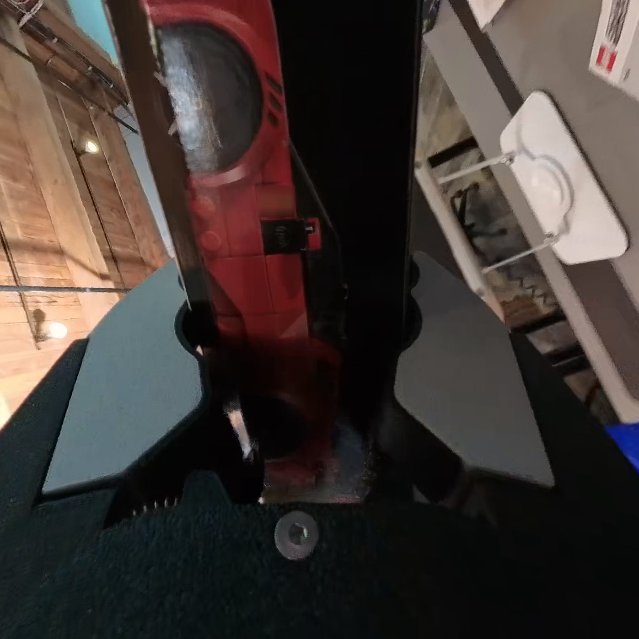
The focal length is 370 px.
[request] What depth does the camera see the surface at <480, 15> at, in centimetres? No need to be exact.
[reply] 44 cm
[request] Camera distance of the surface at <329, 150>, in centimetres? No need to be exact.
[reply] 7 cm
[request] What's the extra depth of the surface at <42, 267> beyond the surface at <305, 489>, in centimetres? No need to be exact.
[reply] 284 cm
[request] How far away from the viewer does the surface at <599, 212> sit, in centimetres? No need to be exact.
[reply] 44 cm
[request] If you stretched a string from the surface at <42, 267> straight to the surface at <599, 212>, how long would it be, in centimetres? No need to be exact.
[reply] 371 cm
[request] Of the surface at <134, 280> and the surface at <546, 429>, which is a longer way from the camera?
[reply] the surface at <134, 280>
[request] How far is the surface at <329, 150> from the surface at <134, 280>, in centimetres? No need to be exact.
[reply] 462 cm
